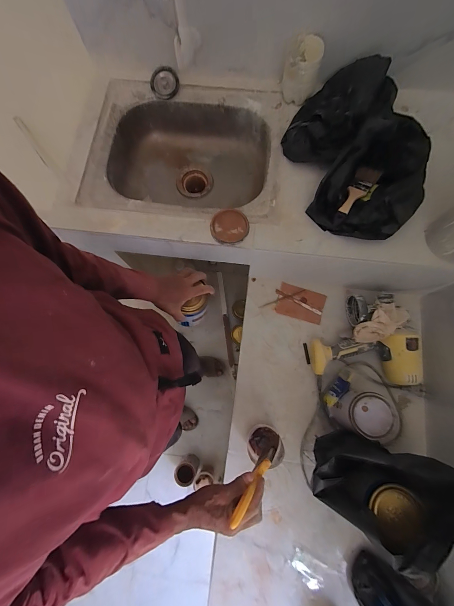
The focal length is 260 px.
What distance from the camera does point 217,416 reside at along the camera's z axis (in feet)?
4.405

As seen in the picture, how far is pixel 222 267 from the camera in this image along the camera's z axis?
1493 millimetres

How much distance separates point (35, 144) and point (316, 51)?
3.520 ft

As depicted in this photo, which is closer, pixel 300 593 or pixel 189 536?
pixel 300 593

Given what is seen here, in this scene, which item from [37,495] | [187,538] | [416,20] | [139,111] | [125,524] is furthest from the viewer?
[187,538]

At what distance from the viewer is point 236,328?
1329 mm

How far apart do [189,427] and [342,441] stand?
934 mm

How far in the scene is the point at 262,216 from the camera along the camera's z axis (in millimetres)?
617

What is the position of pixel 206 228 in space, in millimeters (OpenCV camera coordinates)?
(-49, -176, 611)

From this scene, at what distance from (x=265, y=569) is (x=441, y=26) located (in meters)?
1.285

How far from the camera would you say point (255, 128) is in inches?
29.08

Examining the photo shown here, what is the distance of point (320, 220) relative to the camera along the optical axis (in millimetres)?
592

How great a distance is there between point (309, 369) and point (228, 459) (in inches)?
12.35

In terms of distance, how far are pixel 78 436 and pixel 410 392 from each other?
774 millimetres

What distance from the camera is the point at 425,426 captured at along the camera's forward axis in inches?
25.10

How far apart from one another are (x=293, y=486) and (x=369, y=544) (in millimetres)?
196

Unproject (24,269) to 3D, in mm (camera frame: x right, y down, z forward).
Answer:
(-159, -26, 201)

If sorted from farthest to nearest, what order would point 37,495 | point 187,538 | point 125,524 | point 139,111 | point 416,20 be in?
point 187,538, point 139,111, point 416,20, point 125,524, point 37,495

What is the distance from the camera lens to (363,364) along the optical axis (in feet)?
2.313

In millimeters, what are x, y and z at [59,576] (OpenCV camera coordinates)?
(-211, 344, 322)

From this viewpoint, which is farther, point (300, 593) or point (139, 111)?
point (139, 111)

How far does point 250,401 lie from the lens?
2.325 ft

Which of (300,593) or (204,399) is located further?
(204,399)
